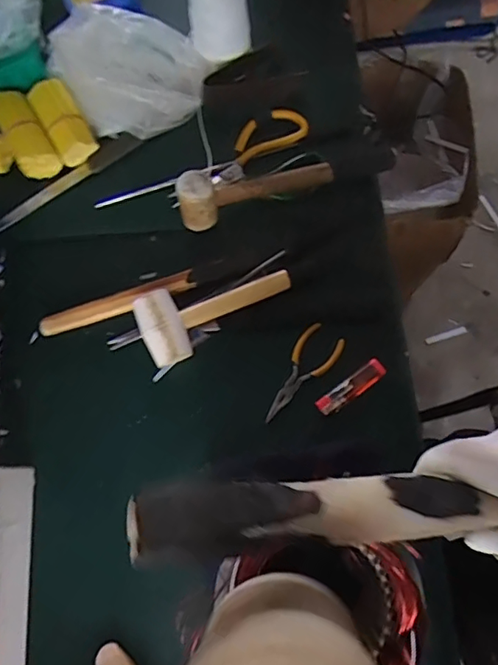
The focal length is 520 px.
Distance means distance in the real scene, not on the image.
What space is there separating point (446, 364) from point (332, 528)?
3.944 feet

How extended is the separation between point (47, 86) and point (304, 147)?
330 mm

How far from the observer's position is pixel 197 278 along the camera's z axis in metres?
0.619

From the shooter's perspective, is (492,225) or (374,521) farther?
(492,225)

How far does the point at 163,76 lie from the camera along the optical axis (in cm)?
68.4

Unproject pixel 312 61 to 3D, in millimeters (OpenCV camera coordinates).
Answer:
(89, -376, 726)

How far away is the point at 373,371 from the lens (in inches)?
22.76

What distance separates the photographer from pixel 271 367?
0.586 meters

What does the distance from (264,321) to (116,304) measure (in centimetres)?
17.1

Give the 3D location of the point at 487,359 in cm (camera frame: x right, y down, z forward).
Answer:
(62.8, 7.1, 137.6)

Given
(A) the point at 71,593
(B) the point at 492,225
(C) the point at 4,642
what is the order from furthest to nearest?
(B) the point at 492,225
(A) the point at 71,593
(C) the point at 4,642

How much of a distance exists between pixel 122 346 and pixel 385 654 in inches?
15.49

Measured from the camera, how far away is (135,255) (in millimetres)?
631

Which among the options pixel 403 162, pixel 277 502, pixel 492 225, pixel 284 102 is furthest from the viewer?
pixel 492 225

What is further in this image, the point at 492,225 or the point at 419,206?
the point at 492,225

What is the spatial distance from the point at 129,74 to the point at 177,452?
1.543ft

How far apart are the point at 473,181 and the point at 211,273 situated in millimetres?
621

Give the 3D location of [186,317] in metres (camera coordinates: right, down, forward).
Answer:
(-0.070, -0.017, 0.583)

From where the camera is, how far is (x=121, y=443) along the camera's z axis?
0.576m

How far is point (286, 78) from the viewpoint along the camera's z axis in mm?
643

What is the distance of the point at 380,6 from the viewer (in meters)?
1.028

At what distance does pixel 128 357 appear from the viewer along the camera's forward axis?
59.6 cm

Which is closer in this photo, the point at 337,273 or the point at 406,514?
the point at 406,514
